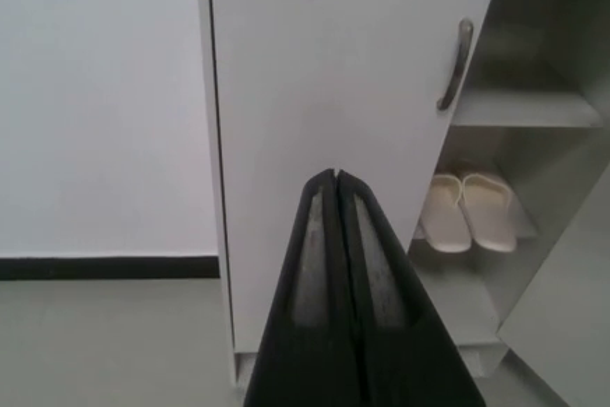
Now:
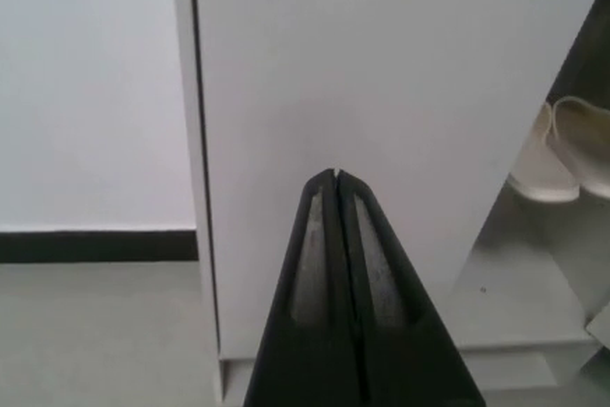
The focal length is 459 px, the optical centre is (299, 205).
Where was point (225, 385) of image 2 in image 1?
[238, 373]
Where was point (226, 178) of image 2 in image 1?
[242, 248]
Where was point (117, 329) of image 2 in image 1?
[158, 330]
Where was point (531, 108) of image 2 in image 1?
[417, 209]
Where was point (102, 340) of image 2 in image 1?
[147, 339]
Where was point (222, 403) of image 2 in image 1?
[236, 385]
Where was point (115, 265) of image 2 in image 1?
[153, 281]
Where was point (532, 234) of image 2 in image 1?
[468, 261]
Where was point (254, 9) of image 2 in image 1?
[258, 173]
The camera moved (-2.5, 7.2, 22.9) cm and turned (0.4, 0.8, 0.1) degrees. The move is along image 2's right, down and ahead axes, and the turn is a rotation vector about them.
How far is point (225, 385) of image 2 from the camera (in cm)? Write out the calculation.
In image 1: (238, 373)
Lens distortion: small
Without the rotation = (238, 373) rotated by (-0.4, -0.8, -0.1) degrees = (232, 377)
Disparity in y = 377 - 385 = -8 px, too small to triangulate
Estimated depth ≈ 59.4 cm
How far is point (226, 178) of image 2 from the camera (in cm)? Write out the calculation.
In image 1: (242, 248)
Lens distortion: small
Without the rotation = (242, 248) rotated by (-0.4, -0.8, -0.1) degrees = (236, 251)
Disparity in y = 251 - 178 = 73 px
Pixels from centre = 251 - 205 = 46 px
Depth = (focal length · move down - pixels from centre · move ahead) / disparity = (459 · 7.2 - 46 · 22.9) / 73 = (3304.8 - 1053.4) / 73 = 2251.4 / 73 = 30.8 cm
